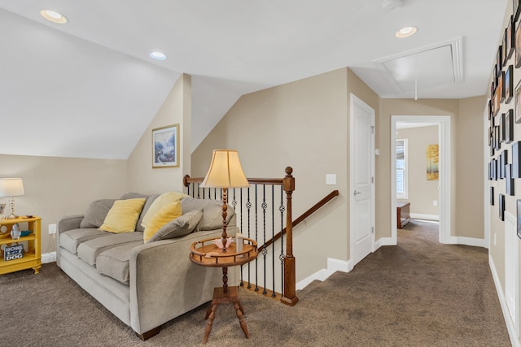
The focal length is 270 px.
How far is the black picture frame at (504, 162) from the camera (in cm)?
210.4
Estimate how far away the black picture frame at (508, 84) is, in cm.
178.7
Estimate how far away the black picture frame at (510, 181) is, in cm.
183.4
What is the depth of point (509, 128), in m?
1.76
